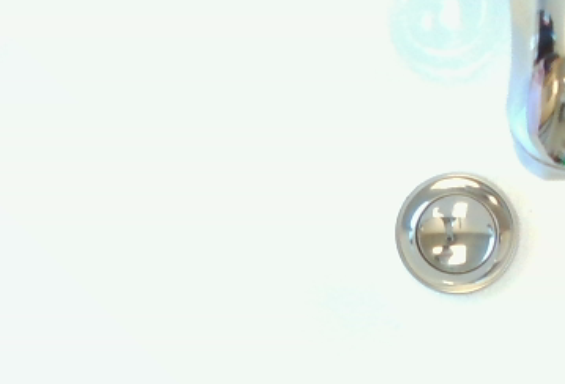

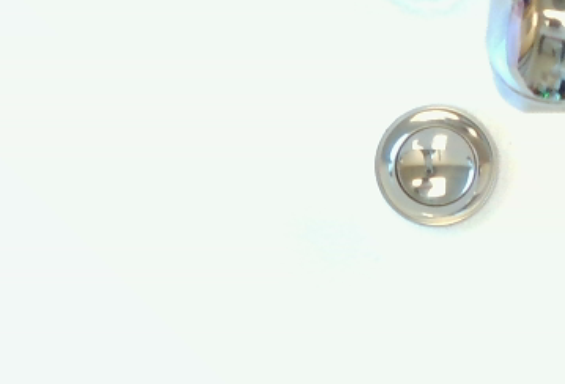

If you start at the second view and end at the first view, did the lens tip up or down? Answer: up
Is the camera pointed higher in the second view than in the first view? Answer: no
